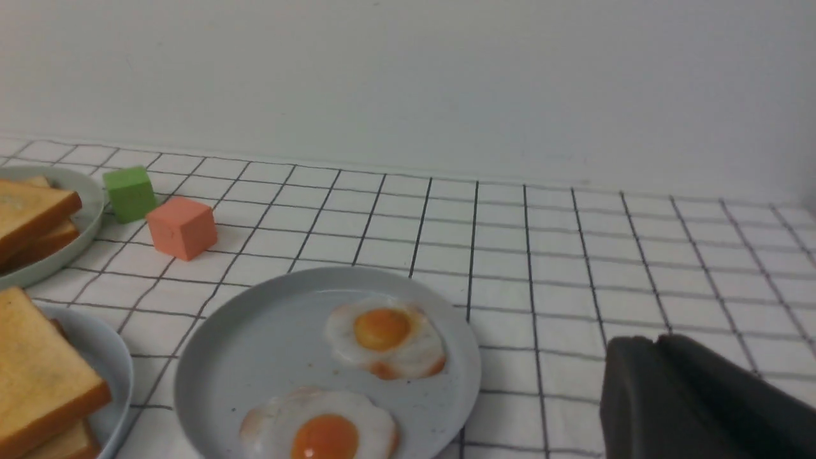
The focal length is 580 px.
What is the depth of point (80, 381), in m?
0.317
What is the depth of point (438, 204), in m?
0.556
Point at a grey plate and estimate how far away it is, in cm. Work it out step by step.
Position in the image: (256, 354)
Edges: (179, 363), (480, 363)
Span in the image = 480 - 179 = 301 px
Physical span ≈ 18.7 cm
Distance = focal length × physical span / span in the image = 580 × 18.7 / 301 = 36.0 cm
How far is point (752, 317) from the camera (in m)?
0.427
